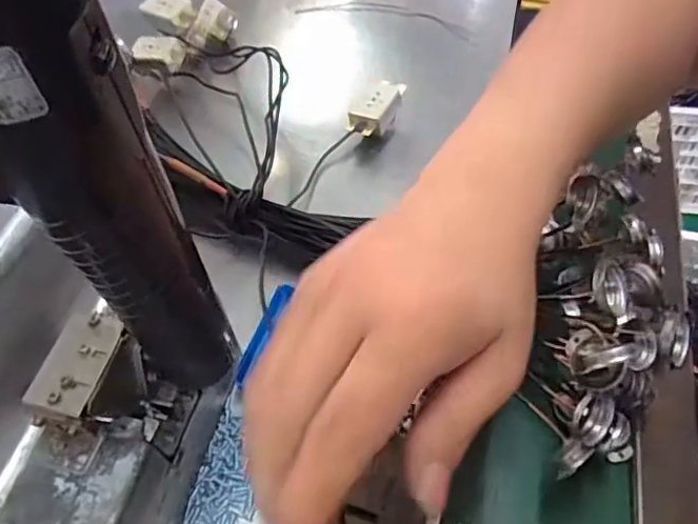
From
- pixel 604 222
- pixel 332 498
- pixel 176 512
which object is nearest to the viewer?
pixel 332 498

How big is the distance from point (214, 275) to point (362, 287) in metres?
0.26

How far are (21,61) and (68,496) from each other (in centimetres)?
18.8

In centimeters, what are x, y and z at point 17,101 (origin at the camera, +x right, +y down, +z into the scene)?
(-6.6, -3.2, 11.8)

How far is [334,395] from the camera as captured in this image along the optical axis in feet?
0.56

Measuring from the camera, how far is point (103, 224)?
0.16 metres

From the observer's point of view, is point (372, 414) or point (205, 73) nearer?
point (372, 414)

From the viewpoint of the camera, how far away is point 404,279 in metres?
0.19

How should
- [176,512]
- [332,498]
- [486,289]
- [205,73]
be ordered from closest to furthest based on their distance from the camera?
[332,498] < [486,289] < [176,512] < [205,73]

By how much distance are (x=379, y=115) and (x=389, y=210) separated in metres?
0.21

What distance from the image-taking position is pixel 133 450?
245 mm

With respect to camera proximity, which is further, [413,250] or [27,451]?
[27,451]

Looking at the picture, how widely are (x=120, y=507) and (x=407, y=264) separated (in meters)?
0.15

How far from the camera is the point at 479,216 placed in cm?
22.5

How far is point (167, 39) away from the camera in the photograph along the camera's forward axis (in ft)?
1.56

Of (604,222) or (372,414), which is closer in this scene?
(372,414)

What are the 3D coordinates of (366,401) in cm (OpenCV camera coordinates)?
(0.5, 4.1, 17.1)

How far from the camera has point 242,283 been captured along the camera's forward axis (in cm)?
43.2

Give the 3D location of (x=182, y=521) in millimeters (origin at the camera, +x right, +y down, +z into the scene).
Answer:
(-85, 132, 301)

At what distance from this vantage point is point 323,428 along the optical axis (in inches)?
6.65

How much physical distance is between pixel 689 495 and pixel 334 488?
0.824 feet

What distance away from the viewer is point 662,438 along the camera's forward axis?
33.2cm

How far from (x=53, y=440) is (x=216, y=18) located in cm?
39.0
